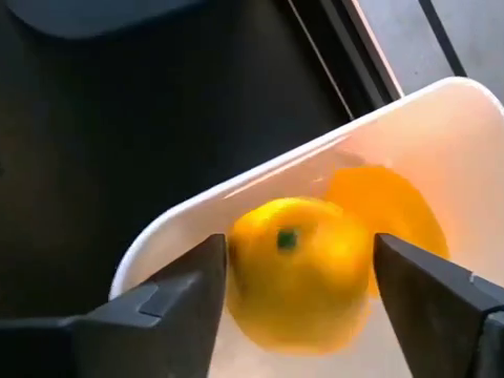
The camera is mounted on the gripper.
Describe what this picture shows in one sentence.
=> A dark gripper is around a round, orange-yellow fruit-like object with a green spot on top, inside a white container, with another orange object just behind it.
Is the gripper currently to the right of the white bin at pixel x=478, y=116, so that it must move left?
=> No.
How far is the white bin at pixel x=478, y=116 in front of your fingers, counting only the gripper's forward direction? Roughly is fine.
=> 3 cm along the approach axis.
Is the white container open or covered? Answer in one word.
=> Open
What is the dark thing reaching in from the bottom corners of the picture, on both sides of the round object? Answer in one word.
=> Gripper
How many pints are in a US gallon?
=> 8 pints
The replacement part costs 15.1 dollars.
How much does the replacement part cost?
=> The replacement part costs 15.1 dollars.
